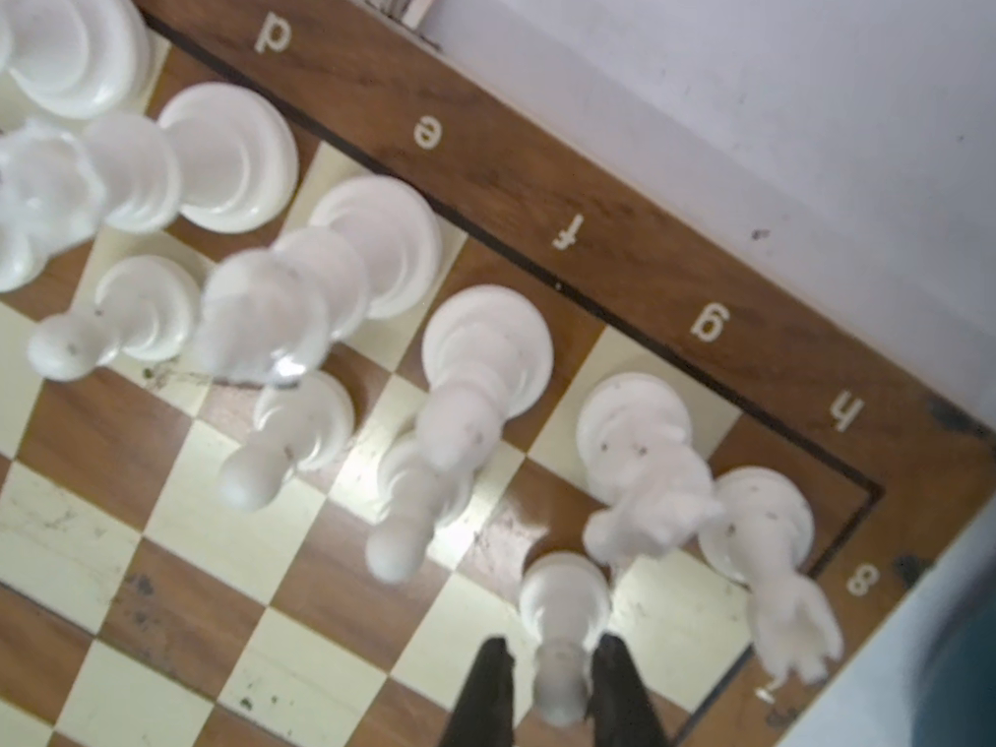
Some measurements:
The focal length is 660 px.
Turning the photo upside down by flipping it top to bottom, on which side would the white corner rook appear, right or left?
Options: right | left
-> right
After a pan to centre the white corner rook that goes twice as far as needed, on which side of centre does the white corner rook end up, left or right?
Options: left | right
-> left
